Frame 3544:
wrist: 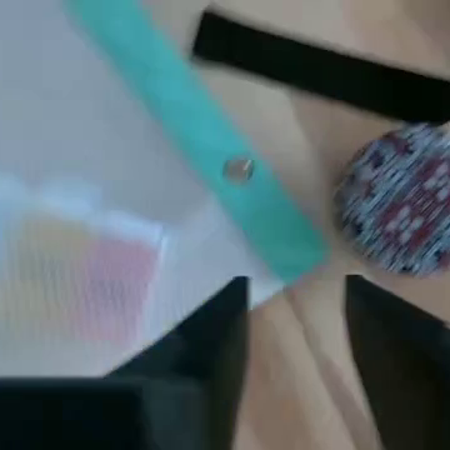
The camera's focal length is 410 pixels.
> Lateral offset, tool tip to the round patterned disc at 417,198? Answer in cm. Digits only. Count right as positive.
5.3
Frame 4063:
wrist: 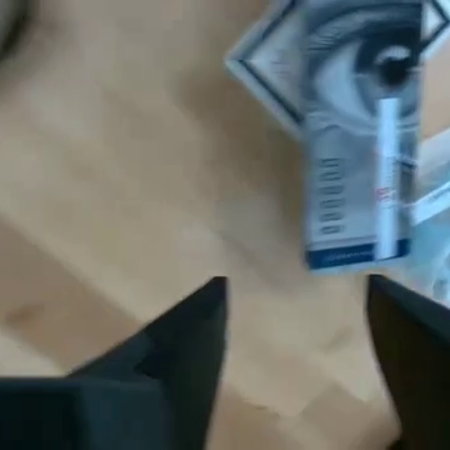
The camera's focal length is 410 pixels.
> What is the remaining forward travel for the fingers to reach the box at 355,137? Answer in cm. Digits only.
7.8
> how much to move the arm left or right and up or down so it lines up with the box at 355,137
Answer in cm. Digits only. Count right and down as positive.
(2.9, -3.1)
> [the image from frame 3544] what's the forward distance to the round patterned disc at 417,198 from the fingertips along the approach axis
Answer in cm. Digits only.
6.4
